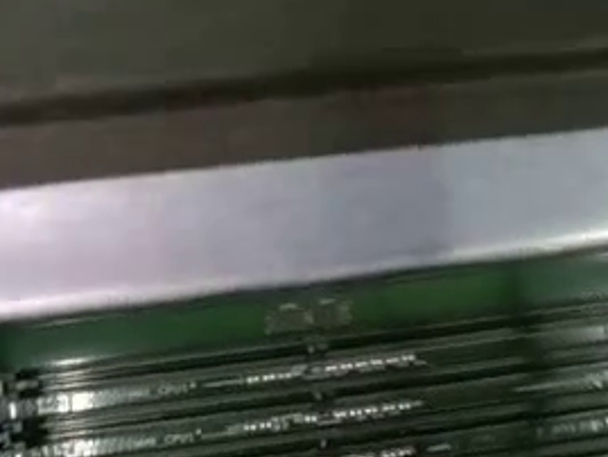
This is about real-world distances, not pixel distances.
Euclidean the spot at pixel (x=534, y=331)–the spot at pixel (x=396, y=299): 31mm
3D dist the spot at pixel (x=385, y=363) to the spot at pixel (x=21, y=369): 77mm
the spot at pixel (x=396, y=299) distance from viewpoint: 195mm
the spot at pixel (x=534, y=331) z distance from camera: 194mm
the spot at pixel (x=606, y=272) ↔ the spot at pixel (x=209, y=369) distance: 90mm
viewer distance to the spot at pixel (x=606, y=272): 195mm
